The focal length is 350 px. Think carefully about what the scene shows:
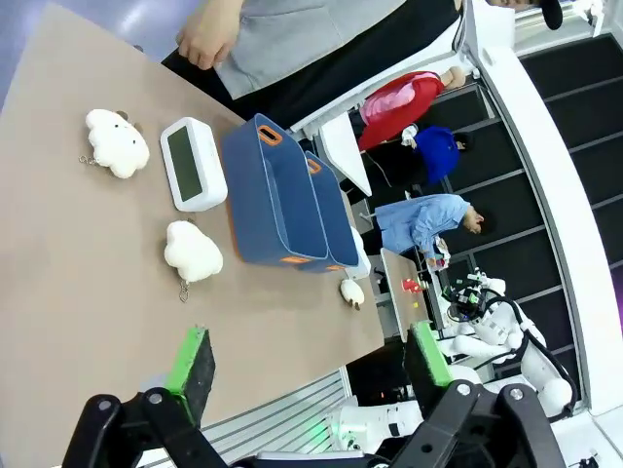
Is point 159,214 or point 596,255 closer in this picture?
point 159,214

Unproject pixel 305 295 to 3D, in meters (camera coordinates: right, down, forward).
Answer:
(-0.013, 0.126, 0.781)

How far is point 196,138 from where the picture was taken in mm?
475

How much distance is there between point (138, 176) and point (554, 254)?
4937 mm

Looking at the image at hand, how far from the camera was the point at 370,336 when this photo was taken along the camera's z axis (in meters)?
1.086

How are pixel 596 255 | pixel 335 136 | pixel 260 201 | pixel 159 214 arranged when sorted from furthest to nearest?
pixel 596 255, pixel 335 136, pixel 260 201, pixel 159 214

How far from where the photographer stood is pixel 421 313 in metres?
2.618

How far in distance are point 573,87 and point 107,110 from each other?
547.6 centimetres

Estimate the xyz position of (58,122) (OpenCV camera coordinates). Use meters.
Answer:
(-0.306, -0.142, 0.335)

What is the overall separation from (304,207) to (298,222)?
3.6cm

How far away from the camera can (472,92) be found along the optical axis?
188.78 inches

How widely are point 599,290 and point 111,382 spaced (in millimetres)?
4875

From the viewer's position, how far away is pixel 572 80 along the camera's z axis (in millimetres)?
3642

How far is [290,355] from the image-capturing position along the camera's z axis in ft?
2.134

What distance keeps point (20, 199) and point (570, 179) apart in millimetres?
5091

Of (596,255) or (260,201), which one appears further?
(596,255)

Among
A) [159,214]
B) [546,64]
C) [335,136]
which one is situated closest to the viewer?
[159,214]

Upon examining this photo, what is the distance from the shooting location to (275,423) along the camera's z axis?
0.767 meters

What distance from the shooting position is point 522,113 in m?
4.100

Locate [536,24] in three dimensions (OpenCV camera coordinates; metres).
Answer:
(3.214, -3.049, 3.614)

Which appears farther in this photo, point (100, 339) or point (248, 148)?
point (248, 148)

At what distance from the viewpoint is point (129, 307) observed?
0.374 meters

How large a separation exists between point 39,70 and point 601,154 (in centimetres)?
532.0
